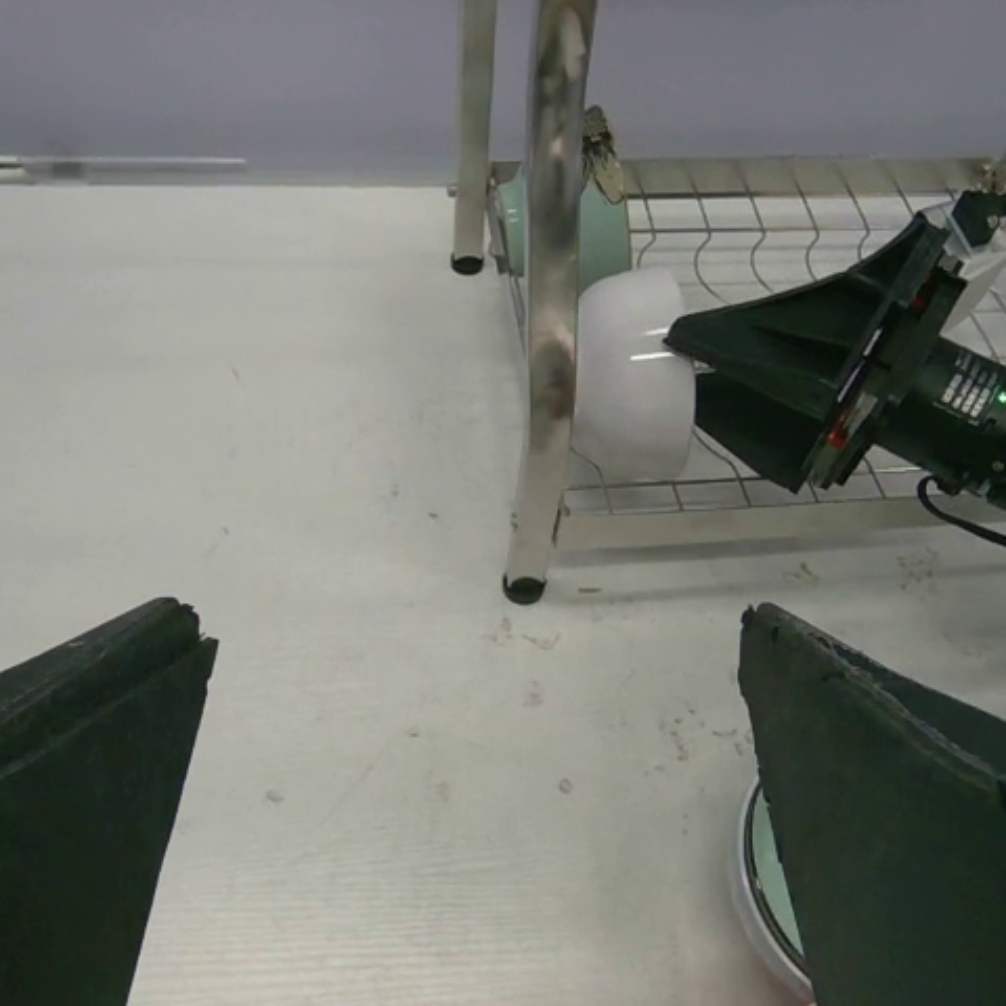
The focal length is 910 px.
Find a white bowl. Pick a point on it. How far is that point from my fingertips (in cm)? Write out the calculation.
Where the fingertips would meet: at (466, 617), depth ≈ 14.9 cm
White bowl: at (636, 378), depth ≈ 42.2 cm
Ahead = object depth − fingertip depth = 42.2 − 14.9 = 27.3 cm
Right of the fingertips ≈ 6.9 cm
Down from the fingertips ≈ -8.0 cm
Distance = √(ahead² + right² + down²) = √(27.3² + 6.9² + (-8.0)²) = 29.3 cm
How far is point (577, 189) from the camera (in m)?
0.337
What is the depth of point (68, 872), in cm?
10.3
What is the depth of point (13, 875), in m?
0.092
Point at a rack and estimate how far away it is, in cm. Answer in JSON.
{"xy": [759, 225], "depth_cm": 69.1}
